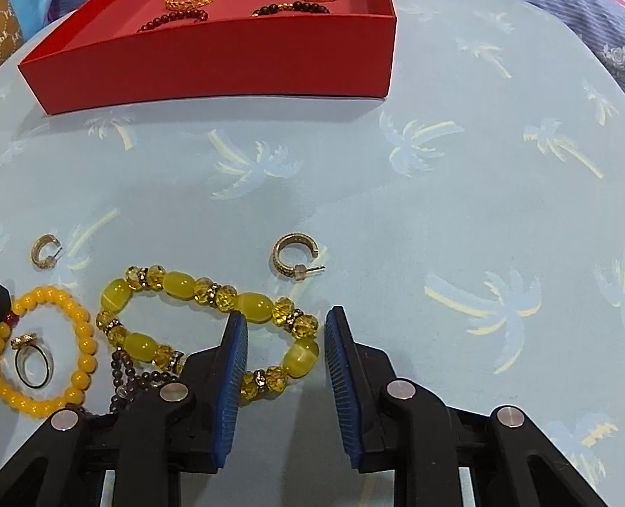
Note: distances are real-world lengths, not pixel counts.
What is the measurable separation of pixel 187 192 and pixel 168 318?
0.060m

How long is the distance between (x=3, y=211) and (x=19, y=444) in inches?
5.42

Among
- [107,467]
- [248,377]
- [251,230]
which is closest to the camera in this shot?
[107,467]

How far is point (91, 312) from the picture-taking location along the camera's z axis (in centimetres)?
13.2

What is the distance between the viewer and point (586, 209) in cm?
14.8

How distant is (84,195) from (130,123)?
0.180 feet

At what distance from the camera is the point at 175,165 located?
168mm

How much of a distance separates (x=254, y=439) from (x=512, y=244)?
0.415 ft

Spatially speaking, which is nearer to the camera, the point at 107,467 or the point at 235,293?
the point at 107,467

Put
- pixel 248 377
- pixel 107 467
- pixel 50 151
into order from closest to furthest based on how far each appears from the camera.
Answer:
pixel 107 467, pixel 248 377, pixel 50 151

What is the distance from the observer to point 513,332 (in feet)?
0.403

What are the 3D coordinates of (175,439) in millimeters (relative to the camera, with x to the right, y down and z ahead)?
(-28, 40, 67)

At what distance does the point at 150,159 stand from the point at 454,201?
15.0 centimetres

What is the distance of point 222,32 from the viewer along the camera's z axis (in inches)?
6.04

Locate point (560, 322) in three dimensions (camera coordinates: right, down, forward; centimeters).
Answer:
(10.1, 2.9, 12.3)

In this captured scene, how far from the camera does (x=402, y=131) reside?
0.174 m

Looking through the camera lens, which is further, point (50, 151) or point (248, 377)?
point (50, 151)

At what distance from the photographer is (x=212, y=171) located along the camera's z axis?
0.541ft

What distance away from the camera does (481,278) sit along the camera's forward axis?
0.135 m

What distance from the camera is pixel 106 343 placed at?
125 millimetres

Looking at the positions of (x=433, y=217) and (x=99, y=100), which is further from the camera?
(x=99, y=100)

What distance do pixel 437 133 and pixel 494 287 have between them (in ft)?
0.281

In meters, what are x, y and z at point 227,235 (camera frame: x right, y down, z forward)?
(-0.035, -0.007, 0.148)
